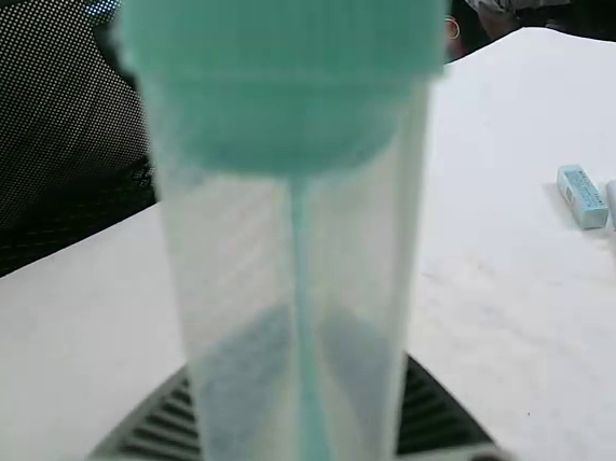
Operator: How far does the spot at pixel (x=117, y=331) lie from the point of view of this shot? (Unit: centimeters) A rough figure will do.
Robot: 32
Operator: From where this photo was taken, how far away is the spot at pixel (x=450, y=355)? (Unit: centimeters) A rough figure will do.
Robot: 26
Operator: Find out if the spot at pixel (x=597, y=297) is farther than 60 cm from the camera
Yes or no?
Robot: no
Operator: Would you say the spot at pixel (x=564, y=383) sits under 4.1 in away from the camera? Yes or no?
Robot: no
